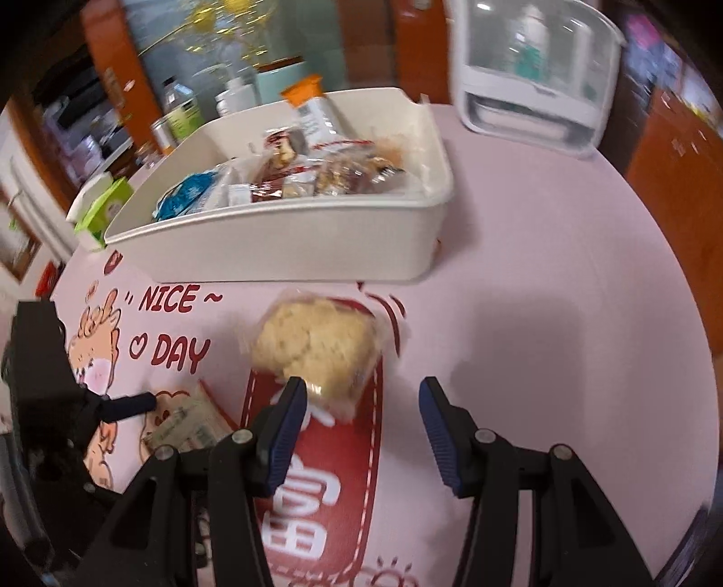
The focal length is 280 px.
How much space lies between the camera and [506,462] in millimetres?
62

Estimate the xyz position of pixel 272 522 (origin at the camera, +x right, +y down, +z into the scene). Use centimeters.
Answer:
(-5.8, 13.6, 13.2)

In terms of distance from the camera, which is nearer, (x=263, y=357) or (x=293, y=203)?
(x=293, y=203)

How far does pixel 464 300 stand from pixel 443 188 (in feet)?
0.305

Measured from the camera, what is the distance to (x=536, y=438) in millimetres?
141

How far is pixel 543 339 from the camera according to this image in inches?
6.87

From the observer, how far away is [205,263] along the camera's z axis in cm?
20.3

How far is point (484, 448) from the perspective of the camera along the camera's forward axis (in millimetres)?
70

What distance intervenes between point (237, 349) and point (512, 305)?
216 millimetres

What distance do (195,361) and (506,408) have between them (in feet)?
0.778

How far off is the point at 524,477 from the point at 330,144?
0.924 ft

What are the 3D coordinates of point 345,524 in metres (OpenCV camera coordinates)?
(-0.010, 0.129, 0.130)

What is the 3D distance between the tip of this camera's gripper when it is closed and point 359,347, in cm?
3.2

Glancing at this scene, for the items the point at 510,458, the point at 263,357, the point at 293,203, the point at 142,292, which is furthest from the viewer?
the point at 142,292

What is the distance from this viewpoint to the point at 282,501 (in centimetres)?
14.0

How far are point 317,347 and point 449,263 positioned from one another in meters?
0.128

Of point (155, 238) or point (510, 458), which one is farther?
point (155, 238)

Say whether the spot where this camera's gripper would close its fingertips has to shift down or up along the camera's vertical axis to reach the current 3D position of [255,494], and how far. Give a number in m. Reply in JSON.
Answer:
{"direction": "down", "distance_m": 0.017}

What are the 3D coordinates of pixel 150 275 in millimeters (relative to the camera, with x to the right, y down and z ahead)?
(-229, -38, 232)

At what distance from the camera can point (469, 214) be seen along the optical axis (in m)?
0.245

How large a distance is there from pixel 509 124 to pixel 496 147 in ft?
0.175

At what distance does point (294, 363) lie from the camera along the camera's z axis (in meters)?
0.156

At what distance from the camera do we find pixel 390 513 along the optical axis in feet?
0.432

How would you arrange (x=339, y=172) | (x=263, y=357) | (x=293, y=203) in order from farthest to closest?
(x=339, y=172) → (x=263, y=357) → (x=293, y=203)

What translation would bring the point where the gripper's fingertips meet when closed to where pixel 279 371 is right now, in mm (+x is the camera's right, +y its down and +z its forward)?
(-51, 0, 29)

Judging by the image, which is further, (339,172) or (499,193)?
(499,193)

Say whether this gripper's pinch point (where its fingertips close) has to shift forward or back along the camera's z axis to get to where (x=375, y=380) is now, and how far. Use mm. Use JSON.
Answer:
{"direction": "forward", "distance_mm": 47}
